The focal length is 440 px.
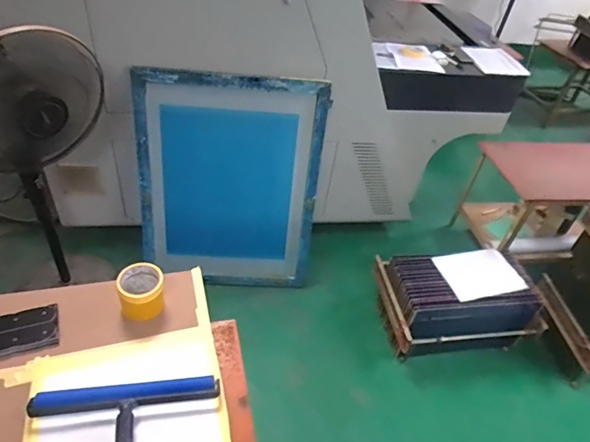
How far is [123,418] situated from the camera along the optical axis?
0.724 meters

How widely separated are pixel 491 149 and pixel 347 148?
73.3 cm

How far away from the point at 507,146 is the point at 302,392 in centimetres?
150.1

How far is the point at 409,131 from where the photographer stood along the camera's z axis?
80.00 inches

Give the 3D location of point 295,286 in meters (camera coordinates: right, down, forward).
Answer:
(0.001, 0.297, 2.021)

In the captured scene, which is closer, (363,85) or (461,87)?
(363,85)

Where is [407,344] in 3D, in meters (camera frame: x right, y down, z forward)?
(0.421, 0.461, 1.669)

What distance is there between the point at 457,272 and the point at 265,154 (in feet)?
2.975

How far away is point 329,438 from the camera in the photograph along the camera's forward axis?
5.655ft

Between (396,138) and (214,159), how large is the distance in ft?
2.736

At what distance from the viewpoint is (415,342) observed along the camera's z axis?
168.0 centimetres

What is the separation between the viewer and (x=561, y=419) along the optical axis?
166.5 cm

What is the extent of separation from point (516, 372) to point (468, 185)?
39.40 inches

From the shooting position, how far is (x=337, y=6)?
159.1 cm

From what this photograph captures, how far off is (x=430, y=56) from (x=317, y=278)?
1.189m

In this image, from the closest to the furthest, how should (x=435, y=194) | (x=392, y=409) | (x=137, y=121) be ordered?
(x=137, y=121) → (x=392, y=409) → (x=435, y=194)

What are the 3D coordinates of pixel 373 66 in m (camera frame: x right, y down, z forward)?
(0.305, -0.605, 1.738)

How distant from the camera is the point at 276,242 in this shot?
199.0 centimetres

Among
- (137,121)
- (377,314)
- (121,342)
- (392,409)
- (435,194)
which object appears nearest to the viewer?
(121,342)

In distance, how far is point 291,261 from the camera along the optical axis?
2006 mm

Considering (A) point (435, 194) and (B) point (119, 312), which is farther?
(A) point (435, 194)

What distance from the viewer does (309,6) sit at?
1.569 m

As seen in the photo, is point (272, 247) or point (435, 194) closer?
point (272, 247)
